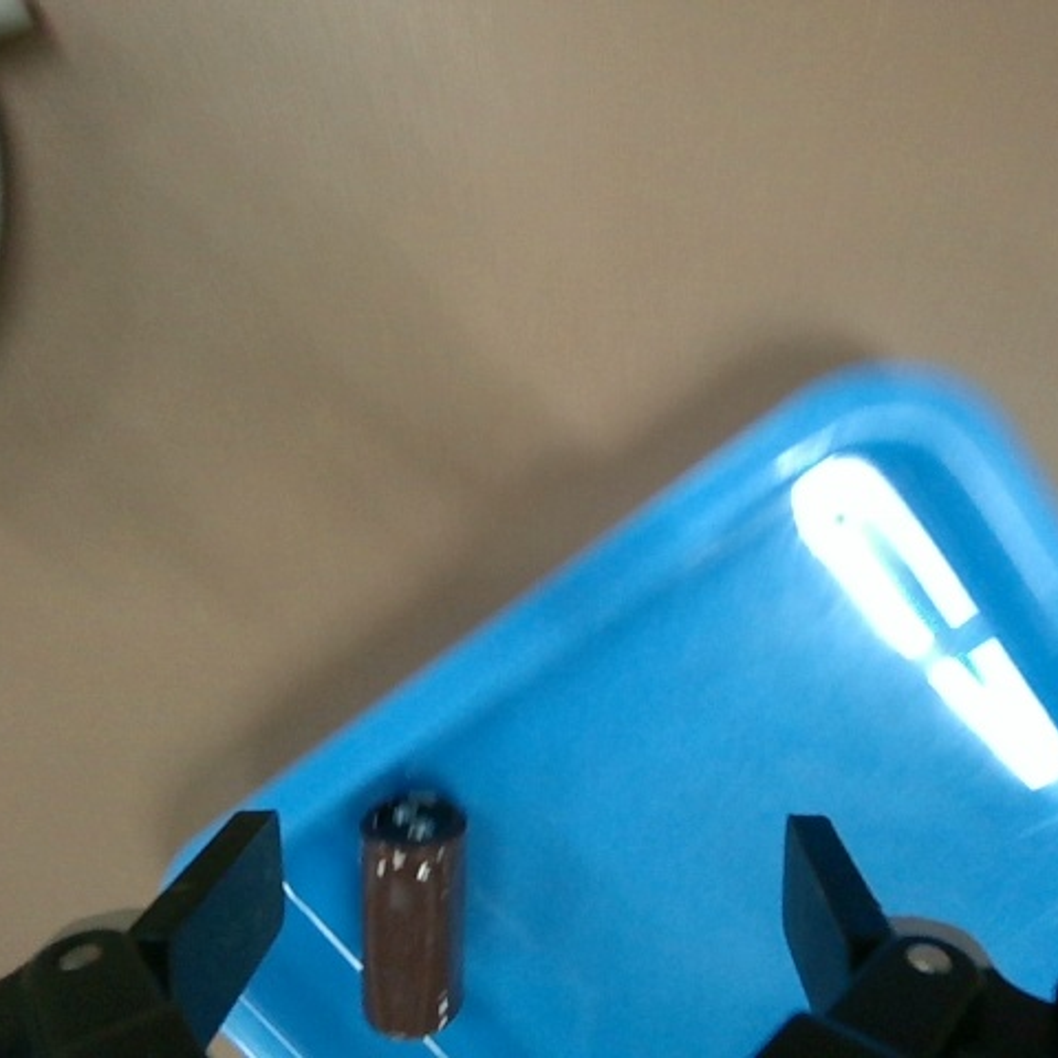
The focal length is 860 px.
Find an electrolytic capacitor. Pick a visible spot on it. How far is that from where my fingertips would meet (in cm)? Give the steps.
Where the fingertips would meet: pixel (533, 861), depth ≈ 16.4 cm
Electrolytic capacitor: pixel (413, 913), depth ≈ 22.5 cm
Forward = object depth - fingertip depth = 22.5 - 16.4 = 6.1 cm
Right of the fingertips ≈ -3.6 cm
Down from the fingertips ≈ 3.7 cm
Straight-line distance = √(forward² + right² + down²) = √(6.1² + (-3.6)² + 3.7²) = 8.0 cm
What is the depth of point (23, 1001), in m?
0.098
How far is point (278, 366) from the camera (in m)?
0.227
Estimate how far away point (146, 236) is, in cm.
22.0
